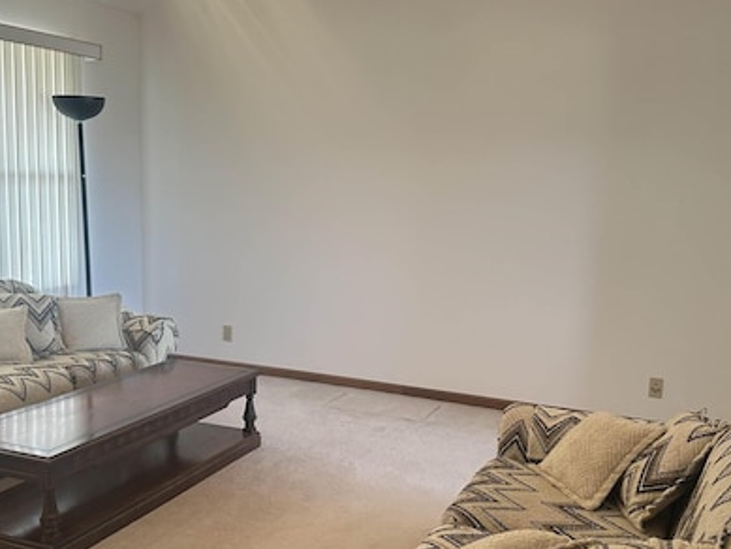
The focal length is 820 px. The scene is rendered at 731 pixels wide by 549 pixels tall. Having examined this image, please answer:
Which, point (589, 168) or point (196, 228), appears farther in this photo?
point (196, 228)

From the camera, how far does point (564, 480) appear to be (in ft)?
9.15

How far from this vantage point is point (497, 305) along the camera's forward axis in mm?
5032

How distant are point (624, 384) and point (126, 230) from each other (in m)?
3.56

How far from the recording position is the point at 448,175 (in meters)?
5.08

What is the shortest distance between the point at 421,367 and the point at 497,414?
0.58 meters

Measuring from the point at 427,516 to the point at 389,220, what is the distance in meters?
2.25

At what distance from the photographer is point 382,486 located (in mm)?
3836

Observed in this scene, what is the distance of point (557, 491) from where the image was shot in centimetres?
276

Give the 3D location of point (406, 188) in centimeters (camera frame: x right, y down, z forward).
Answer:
(26, -54, 520)

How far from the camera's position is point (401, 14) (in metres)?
5.10

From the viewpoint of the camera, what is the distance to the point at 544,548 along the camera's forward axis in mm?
1761

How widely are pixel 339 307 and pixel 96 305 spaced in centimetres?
158

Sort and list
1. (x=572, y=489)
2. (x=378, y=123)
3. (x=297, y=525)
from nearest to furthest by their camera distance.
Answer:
(x=572, y=489), (x=297, y=525), (x=378, y=123)

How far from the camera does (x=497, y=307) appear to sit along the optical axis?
503 centimetres

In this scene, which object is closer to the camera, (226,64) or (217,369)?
(217,369)

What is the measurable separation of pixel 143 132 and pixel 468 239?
2556 millimetres

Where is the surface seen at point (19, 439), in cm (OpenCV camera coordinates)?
(-132, 63, 309)

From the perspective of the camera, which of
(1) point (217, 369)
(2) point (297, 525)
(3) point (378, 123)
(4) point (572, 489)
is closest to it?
(4) point (572, 489)

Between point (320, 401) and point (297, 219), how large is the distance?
1.25 meters

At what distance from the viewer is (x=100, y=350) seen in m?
4.65

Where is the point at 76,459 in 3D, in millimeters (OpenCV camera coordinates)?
(-1080, 691, 3014)

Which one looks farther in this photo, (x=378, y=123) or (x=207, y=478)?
(x=378, y=123)
